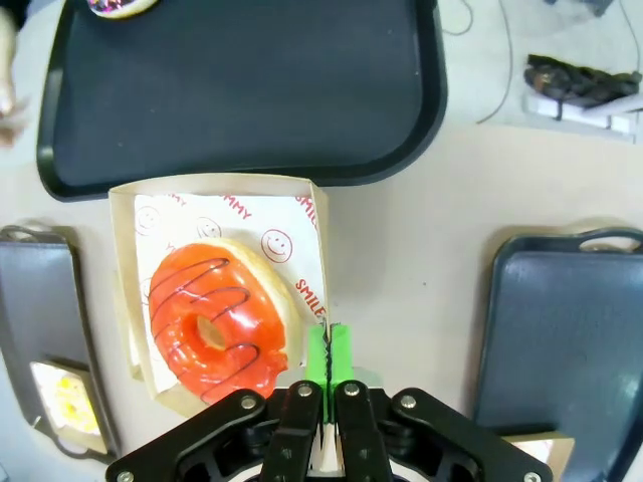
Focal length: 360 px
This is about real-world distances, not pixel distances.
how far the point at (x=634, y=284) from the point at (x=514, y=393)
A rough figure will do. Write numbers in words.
nineteen centimetres
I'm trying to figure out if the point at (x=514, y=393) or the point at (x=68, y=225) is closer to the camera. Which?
the point at (x=514, y=393)
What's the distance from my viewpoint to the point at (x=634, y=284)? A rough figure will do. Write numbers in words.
thirty centimetres
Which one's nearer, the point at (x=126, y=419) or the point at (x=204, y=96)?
the point at (x=204, y=96)
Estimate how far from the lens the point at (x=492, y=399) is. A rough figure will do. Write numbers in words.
thirty-five centimetres
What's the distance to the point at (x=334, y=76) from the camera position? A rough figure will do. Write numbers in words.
thirty-three centimetres
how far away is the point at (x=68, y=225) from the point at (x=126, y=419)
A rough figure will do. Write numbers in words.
twenty-nine centimetres
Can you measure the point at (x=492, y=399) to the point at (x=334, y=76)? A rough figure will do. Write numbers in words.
thirty-eight centimetres
